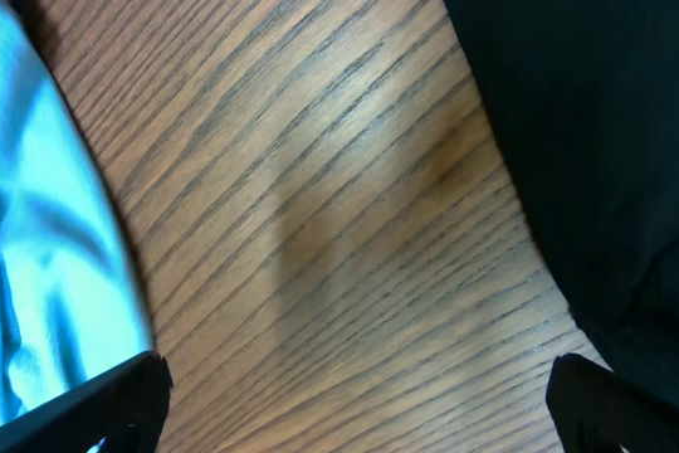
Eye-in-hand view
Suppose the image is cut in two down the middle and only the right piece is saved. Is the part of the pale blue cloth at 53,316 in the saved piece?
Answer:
no
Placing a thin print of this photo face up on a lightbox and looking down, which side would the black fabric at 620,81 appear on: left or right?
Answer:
right
